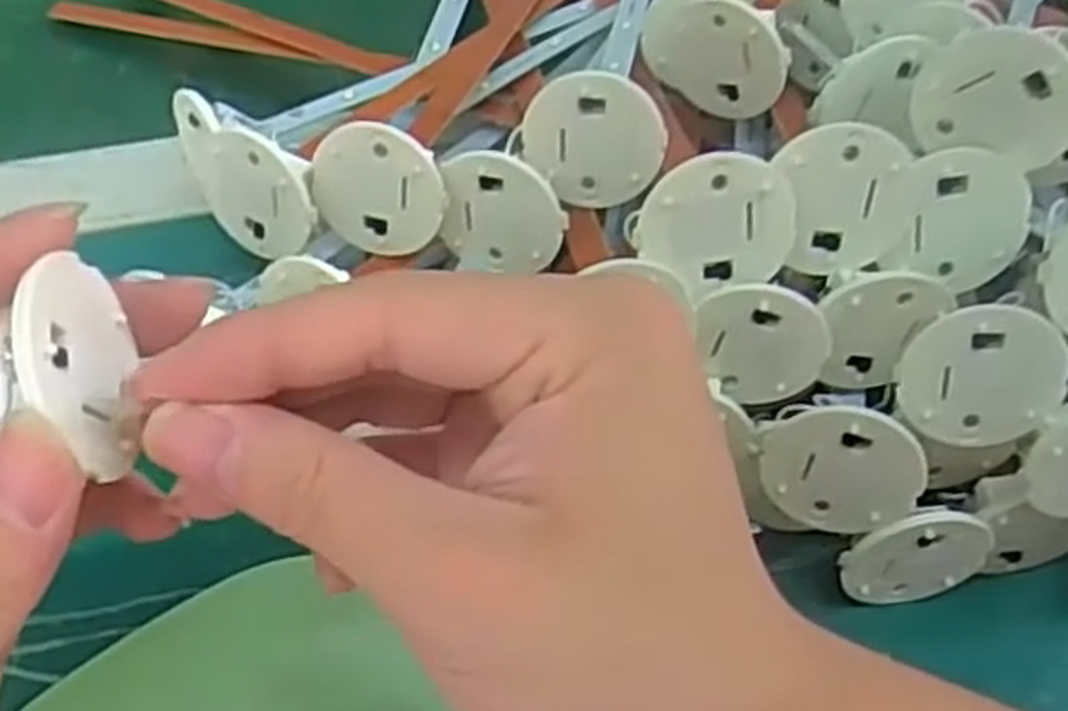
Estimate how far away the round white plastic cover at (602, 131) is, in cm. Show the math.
Opposite edges: (520, 139), (668, 139)
Physical span: about 4.1 cm
Span in the image = 668 - 520 = 148 px
Focal length: about 1160 px
Depth = focal length * physical span / span in the image = 1160 * 4.1 / 148 = 32.1 cm
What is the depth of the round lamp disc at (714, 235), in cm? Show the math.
Opposite edges: (634, 226), (796, 226)
Physical span: about 4.0 cm
Span in the image = 796 - 634 = 162 px
Depth = focal length * physical span / span in the image = 1160 * 4.0 / 162 = 28.6 cm
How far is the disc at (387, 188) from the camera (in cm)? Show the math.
Opposite edges: (310, 188), (446, 189)
Physical span: about 3.8 cm
Span in the image = sqrt((446 - 310)^2 + (189 - 188)^2) = 136 px
Depth = focal length * physical span / span in the image = 1160 * 3.8 / 136 = 32.4 cm
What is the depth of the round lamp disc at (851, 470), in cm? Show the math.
Opposite edges: (756, 466), (927, 466)
Physical span: about 4.3 cm
Span in the image = 927 - 756 = 171 px
Depth = focal length * physical span / span in the image = 1160 * 4.3 / 171 = 29.2 cm
